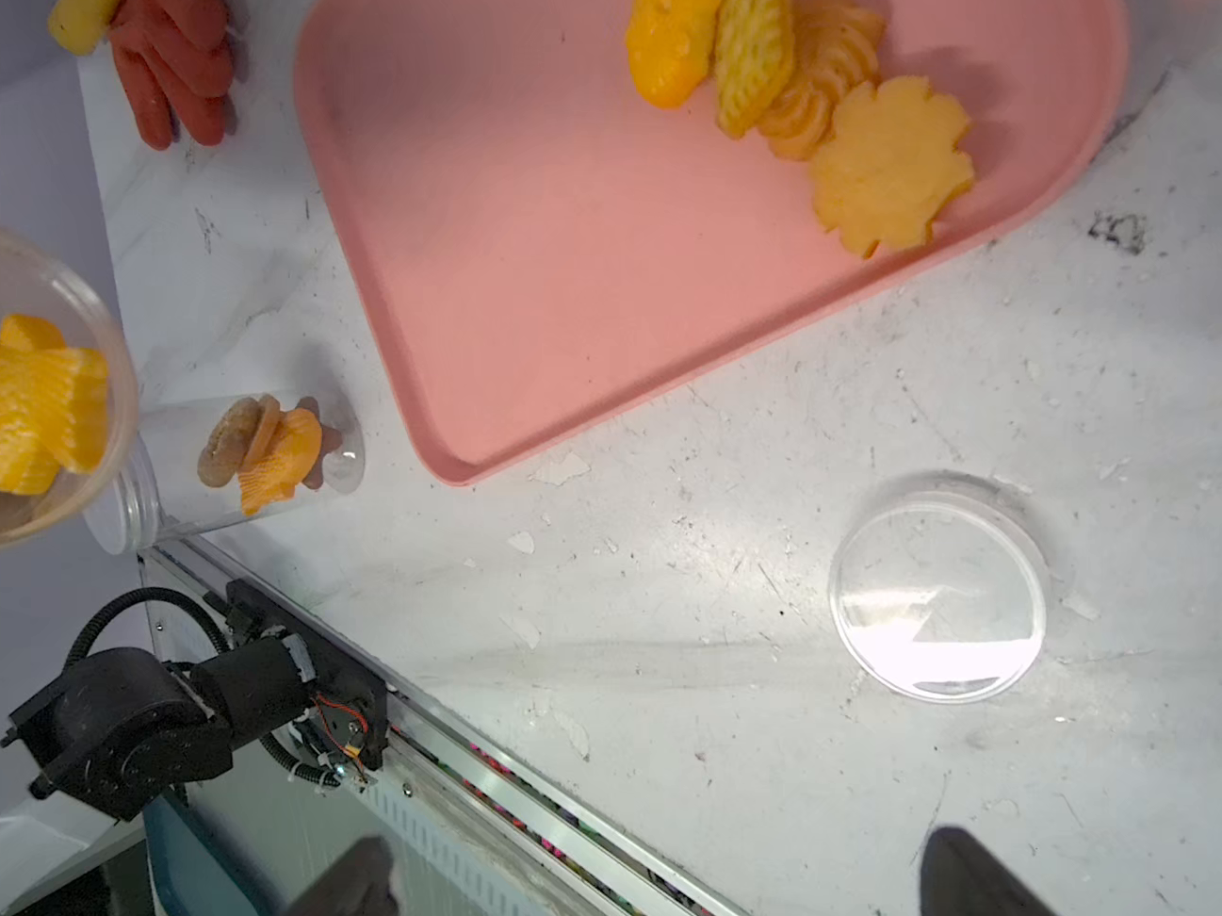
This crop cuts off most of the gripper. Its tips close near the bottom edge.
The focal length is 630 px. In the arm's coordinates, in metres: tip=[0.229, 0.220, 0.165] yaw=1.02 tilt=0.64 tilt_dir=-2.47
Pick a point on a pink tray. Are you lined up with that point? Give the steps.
Pink tray: pixel (579, 246)
Going straight down, the gripper lands at: (913, 569)
Error right in the image: about -0.138 m
Error up in the image: about 0.102 m
Image right, in the arm's axes = (cos(yaw), sin(yaw)) = (cos(1.02), sin(1.02)) = (0.523, 0.852)
Image up, in the arm's axes = (-sin(yaw), cos(yaw)) = (-0.852, 0.523)
Move = error right * image right + error up * image up = -0.138 * (0.523, 0.852) + 0.102 * (-0.852, 0.523) = (-0.159, -0.064) m
Target = tip + move = (0.229, 0.220) + (-0.159, -0.064) = (0.070, 0.156) m
Distance to move = sqrt((-0.159)^2 + (-0.064)^2) = 0.171 m
Lined up (within 0.02 m)? 0.171 >= 0.02, so no
